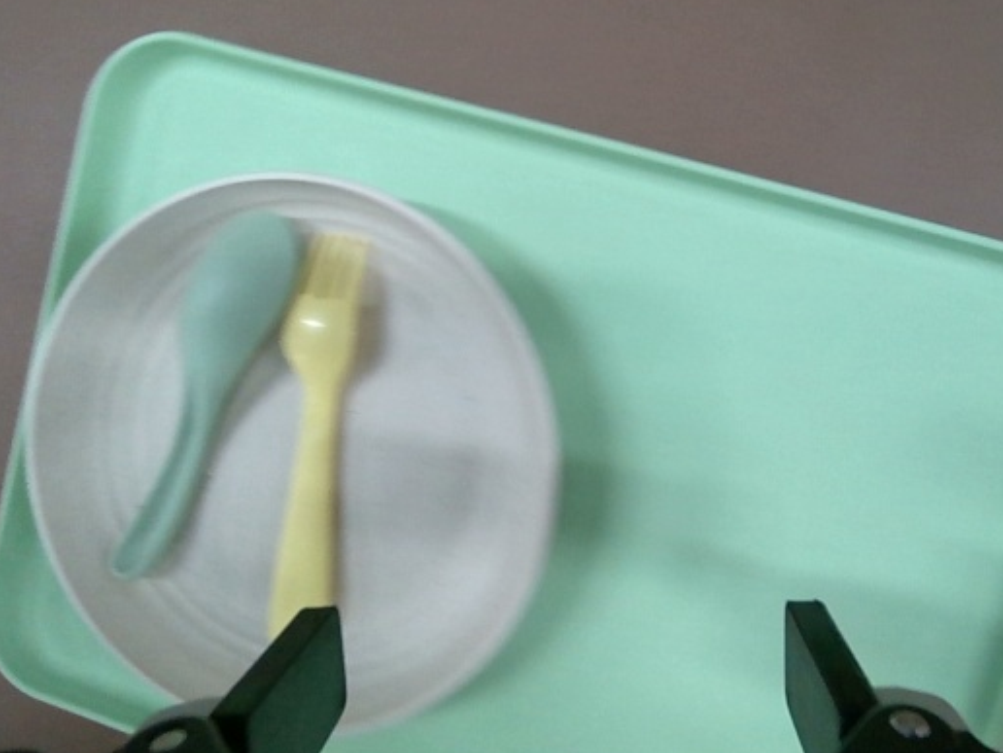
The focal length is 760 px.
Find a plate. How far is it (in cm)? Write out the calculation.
Position in the image: (448, 421)
Opposite edges: (28, 398), (554, 494)
Size in the image = sqrt((554 - 28)**2 + (494 - 398)**2) = 535 px
Actual size ~ 19.1 cm
Depth = focal length * actual size / size in the image = 760 * 19.1 / 535 = 27.1 cm
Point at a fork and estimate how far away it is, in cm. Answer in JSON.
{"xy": [323, 318], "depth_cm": 26.2}
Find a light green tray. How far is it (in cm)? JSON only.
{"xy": [846, 405], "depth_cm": 25.4}
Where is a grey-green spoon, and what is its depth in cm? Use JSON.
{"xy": [236, 298], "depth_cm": 25.5}
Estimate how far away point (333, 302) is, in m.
0.26
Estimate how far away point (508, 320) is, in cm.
24.8
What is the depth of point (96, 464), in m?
0.28
